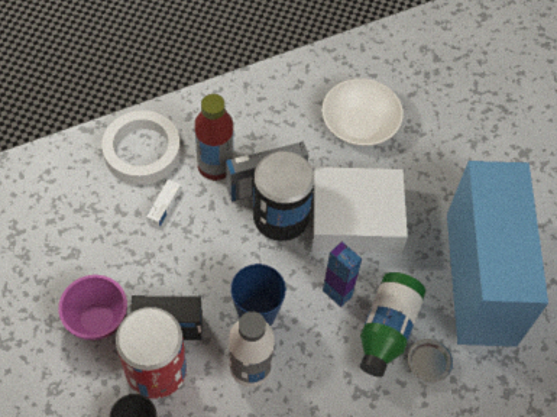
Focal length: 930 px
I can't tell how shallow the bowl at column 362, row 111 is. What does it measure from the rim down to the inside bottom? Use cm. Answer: 2.6
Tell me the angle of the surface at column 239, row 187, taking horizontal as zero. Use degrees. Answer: 90
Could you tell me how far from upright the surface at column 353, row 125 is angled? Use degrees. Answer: 89
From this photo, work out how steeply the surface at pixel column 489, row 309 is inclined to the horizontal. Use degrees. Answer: 90
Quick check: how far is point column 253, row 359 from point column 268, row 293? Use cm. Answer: 13.7
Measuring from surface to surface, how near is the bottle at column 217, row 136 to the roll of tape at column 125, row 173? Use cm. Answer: 2.6
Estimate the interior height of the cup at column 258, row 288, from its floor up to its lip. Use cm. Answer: 7.4
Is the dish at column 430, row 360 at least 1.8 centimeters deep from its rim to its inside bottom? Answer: No
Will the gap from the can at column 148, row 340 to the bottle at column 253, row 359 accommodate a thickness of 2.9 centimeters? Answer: Yes
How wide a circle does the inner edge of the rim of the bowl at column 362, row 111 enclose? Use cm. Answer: 10.6
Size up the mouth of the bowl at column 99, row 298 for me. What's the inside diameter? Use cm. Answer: 7.5
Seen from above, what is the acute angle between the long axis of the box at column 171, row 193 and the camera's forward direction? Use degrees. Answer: 20
